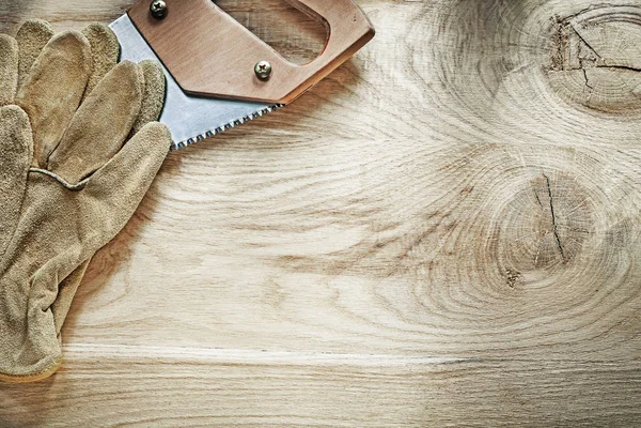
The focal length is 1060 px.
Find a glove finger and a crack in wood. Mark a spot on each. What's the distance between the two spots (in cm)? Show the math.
Glove finger: at (55, 90), depth ≈ 67.2 cm
Crack in wood: at (554, 218), depth ≈ 69.1 cm
Gap in the image plane ≈ 33.0 cm
Depth gap = 69.1 - 67.2 = 1.9 cm
Distance = √(gap in the image plane² + depth gap²) = √(33.0² + 1.9²) = 33.1 cm
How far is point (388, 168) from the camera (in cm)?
69.2
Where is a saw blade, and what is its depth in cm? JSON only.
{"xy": [186, 106], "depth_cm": 68.7}
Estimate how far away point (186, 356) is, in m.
0.669
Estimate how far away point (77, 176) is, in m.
0.669
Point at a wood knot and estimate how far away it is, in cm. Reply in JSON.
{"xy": [542, 227], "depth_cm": 68.9}
